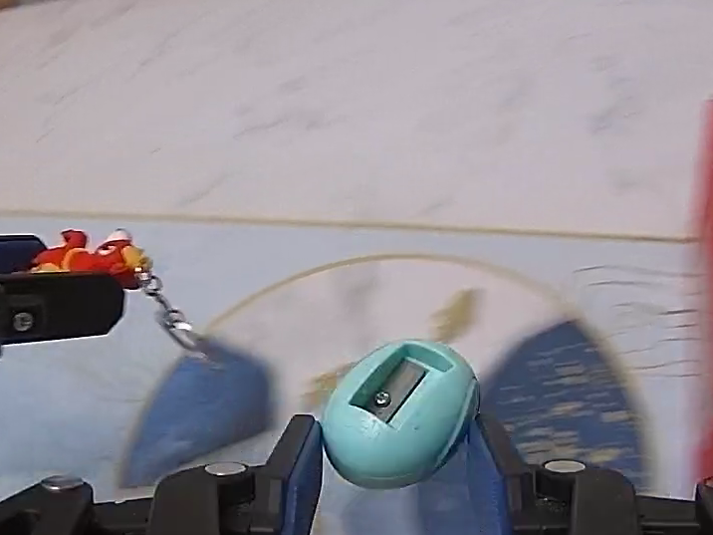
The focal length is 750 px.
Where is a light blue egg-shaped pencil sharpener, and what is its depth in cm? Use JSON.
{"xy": [402, 407], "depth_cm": 13.0}
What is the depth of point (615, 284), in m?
0.363
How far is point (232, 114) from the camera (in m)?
0.518
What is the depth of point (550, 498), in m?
0.099
